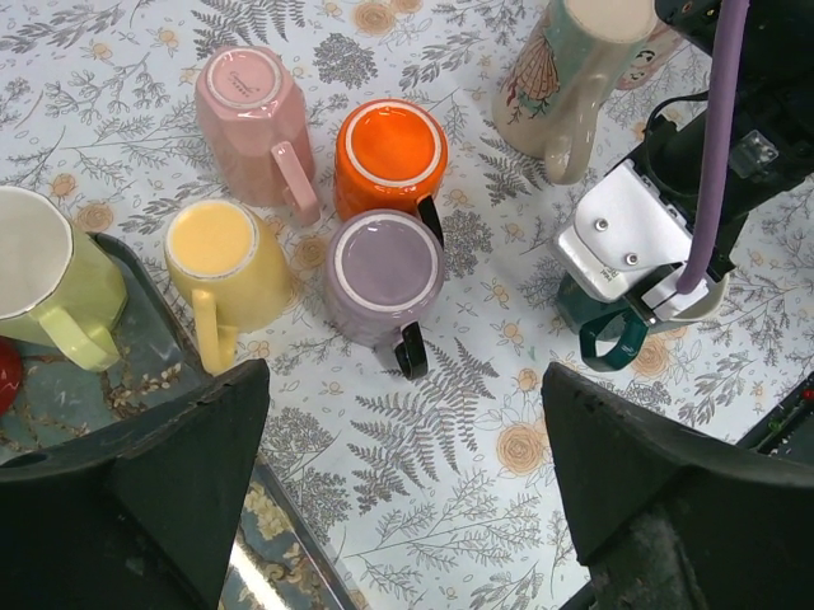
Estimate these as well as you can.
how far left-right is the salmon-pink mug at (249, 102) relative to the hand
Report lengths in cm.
10.4 cm left
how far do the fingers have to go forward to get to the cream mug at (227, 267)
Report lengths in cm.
13.4 cm
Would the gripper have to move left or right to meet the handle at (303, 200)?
left
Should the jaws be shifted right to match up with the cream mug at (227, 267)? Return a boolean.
false
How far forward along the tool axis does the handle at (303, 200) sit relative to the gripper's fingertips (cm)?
22.0 cm
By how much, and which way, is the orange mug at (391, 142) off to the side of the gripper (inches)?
0.5 in left
